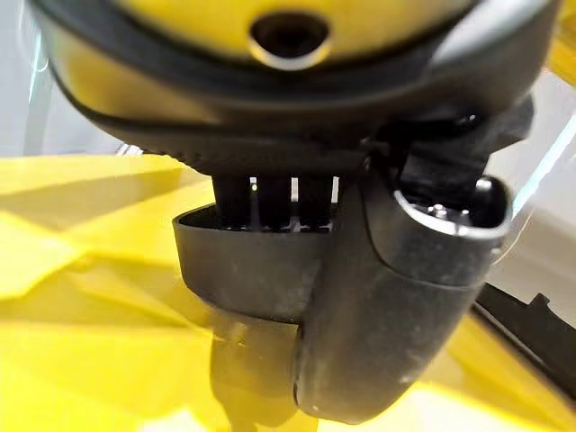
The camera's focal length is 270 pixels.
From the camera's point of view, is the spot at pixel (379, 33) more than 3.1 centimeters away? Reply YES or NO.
YES
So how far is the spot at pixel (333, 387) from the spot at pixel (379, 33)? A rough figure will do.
about 9 centimeters
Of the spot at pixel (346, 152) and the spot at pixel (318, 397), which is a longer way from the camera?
the spot at pixel (318, 397)
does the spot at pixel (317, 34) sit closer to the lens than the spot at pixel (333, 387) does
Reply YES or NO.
YES
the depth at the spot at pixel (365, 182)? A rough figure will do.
about 6 centimeters
